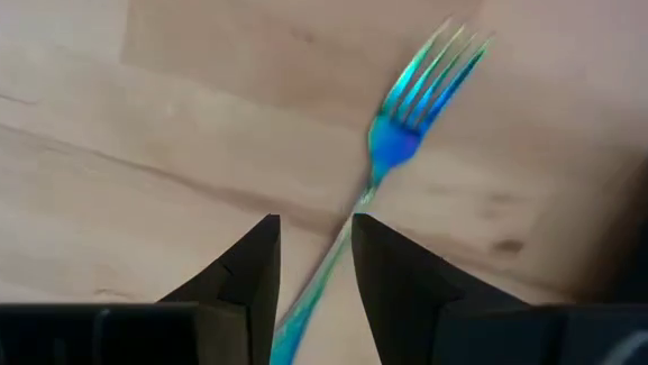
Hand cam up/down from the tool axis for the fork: up
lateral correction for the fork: right: 4.8 cm
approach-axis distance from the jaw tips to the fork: 6.8 cm
